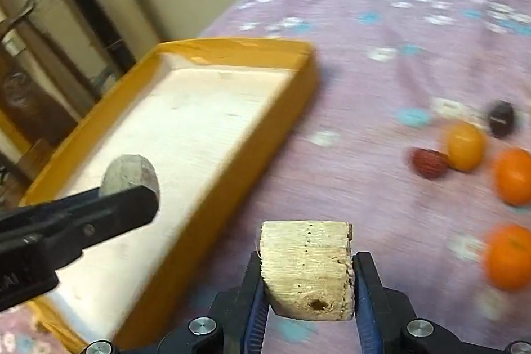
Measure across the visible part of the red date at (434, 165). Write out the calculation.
Physical size ≈ 2.8 cm
Opposite edges: (408, 162), (450, 167)
Apparent size = √((450 − 408)² + (167 − 162)²) = 42 px
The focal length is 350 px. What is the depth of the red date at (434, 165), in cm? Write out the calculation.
Depth = focal length × physical size ÷ apparent size = 350 × 2.8 ÷ 42 = 23.3 cm
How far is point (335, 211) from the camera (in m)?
0.228
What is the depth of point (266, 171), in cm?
26.9
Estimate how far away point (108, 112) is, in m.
0.358
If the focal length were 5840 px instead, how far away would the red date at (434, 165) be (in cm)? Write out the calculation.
Depth = focal length × physical size ÷ apparent size = 5840 × 2.8 ÷ 42 = 389.3 cm
